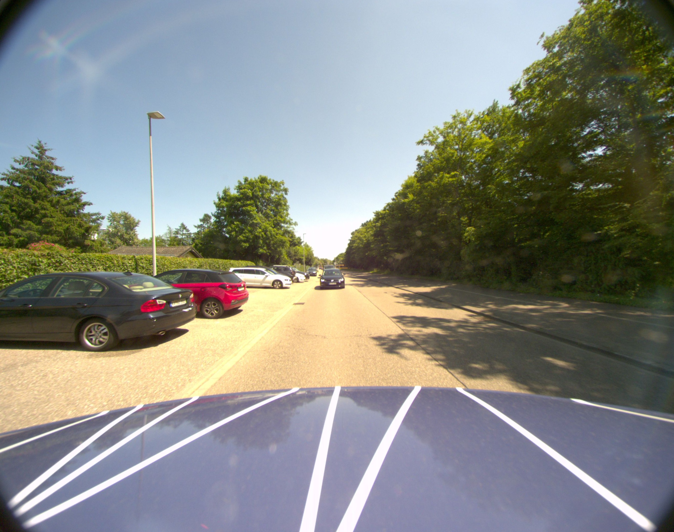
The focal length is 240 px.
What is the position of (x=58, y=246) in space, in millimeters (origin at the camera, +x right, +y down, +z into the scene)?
(-21215, -1709, 17967)

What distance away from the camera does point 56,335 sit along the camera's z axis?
13.6 ft

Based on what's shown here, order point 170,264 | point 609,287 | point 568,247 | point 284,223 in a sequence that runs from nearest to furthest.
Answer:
point 609,287 < point 568,247 < point 170,264 < point 284,223

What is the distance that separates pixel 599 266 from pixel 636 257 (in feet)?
3.48

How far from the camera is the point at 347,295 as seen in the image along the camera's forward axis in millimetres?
12554

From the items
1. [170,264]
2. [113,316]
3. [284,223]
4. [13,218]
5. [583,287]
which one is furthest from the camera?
[284,223]

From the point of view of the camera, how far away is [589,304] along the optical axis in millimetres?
7772

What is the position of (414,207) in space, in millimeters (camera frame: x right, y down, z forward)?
(7637, -6085, 23678)

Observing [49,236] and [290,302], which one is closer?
[290,302]

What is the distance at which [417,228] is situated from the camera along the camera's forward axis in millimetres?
24689

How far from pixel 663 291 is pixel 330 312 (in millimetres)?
10074

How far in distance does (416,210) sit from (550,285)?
14.8 metres

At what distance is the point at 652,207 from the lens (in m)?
8.74

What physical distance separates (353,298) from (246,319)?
5.01 metres

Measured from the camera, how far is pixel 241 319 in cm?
777

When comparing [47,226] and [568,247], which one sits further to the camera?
[47,226]

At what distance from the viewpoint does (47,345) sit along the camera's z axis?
4.16 meters

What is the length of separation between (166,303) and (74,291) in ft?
5.72

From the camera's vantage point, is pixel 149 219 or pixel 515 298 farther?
pixel 149 219

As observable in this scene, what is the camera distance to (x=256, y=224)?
3245 cm

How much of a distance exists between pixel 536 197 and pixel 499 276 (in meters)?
5.32

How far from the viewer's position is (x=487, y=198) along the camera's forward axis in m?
18.9

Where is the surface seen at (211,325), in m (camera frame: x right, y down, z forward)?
(-3.71, 1.65, 6.90)
